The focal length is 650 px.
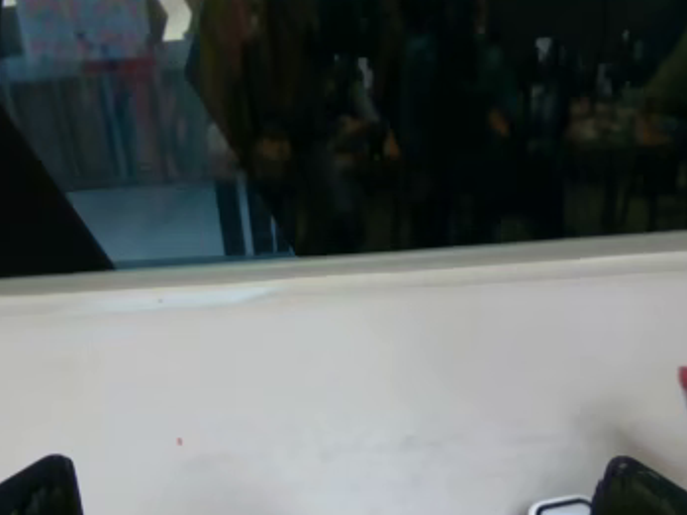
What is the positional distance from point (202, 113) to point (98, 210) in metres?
0.165

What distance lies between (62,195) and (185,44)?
217 mm

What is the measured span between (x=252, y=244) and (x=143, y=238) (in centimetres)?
12.3

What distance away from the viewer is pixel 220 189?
2.308 ft

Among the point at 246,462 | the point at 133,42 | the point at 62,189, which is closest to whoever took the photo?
the point at 133,42

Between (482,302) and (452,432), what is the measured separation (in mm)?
173

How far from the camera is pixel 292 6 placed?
63.7cm

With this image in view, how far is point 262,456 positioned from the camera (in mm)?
784

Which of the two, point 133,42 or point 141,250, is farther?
point 141,250

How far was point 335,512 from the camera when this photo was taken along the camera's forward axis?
814 mm

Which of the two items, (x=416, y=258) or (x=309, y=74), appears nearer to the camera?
(x=309, y=74)

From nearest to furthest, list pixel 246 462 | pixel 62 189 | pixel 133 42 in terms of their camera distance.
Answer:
pixel 133 42 → pixel 62 189 → pixel 246 462

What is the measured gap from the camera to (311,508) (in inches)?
31.96

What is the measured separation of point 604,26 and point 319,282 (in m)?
0.391

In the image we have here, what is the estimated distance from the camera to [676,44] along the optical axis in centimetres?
65.8

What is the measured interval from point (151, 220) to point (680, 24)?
590mm

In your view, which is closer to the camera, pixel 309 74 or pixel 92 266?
pixel 309 74

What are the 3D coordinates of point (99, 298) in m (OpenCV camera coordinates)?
(-0.271, 0.045, 0.709)

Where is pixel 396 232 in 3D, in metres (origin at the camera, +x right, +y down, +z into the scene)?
(0.060, -0.028, 0.727)

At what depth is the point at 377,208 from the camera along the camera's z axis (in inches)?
28.19

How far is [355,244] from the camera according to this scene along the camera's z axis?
2.397ft

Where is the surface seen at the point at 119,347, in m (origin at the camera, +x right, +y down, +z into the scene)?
(-0.257, 0.103, 0.730)

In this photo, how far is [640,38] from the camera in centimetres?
65.5
